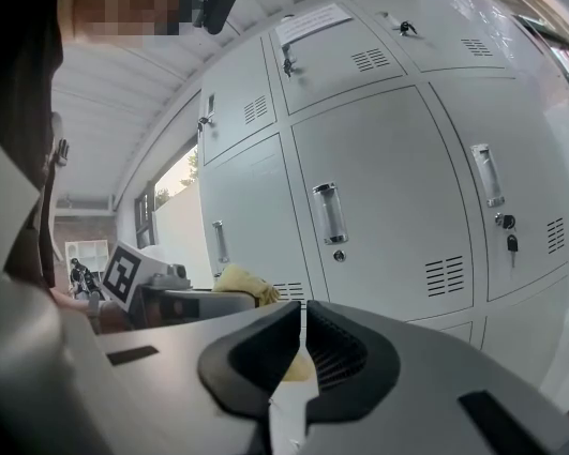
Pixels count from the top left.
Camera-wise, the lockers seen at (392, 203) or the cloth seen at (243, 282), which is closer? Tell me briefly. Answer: Pretty sure it's the cloth.
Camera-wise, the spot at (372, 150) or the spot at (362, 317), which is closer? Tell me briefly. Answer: Pretty sure it's the spot at (362, 317).
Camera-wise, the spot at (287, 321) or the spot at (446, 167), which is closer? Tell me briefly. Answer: Pretty sure it's the spot at (287, 321).
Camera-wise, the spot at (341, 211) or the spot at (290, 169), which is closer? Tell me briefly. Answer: Pretty sure it's the spot at (341, 211).
